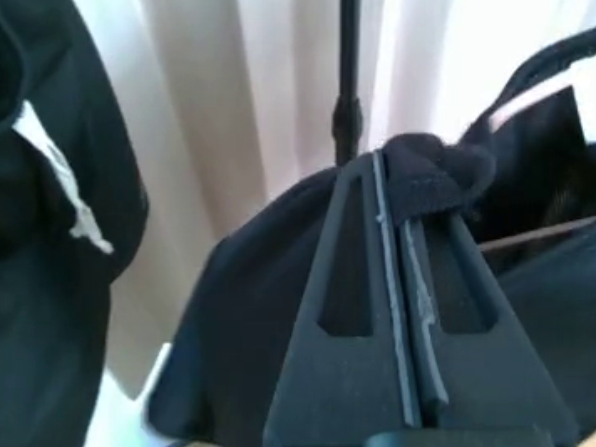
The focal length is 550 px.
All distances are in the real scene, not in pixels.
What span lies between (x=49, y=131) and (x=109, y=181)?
4.78 inches

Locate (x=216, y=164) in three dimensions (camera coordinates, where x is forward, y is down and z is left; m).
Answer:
(0.921, -0.099, 0.133)

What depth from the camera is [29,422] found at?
16.94 inches

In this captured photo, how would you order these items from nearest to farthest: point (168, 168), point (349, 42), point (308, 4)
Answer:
point (349, 42) → point (308, 4) → point (168, 168)

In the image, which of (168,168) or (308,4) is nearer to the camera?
(308,4)

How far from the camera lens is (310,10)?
0.720 m

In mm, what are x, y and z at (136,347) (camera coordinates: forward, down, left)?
(1186, 258, 335)

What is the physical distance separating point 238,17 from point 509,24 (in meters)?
0.499

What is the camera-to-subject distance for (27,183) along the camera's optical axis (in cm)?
40.5

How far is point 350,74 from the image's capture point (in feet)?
1.726

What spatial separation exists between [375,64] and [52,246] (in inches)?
23.57

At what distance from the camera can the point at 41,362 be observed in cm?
44.6

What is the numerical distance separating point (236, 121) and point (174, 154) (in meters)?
0.120

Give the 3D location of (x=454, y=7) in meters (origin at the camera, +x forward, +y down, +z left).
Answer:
(0.827, -0.343, -0.248)

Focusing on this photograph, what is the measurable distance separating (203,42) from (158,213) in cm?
35.2

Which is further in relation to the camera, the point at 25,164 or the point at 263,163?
the point at 263,163

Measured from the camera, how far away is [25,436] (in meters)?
0.427

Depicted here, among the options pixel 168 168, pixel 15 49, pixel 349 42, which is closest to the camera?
pixel 15 49

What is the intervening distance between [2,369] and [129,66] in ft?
1.451

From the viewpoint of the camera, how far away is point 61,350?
0.470 metres

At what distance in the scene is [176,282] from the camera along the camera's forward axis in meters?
1.140

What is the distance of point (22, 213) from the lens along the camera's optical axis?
0.409 m

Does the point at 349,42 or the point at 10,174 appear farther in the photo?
the point at 349,42
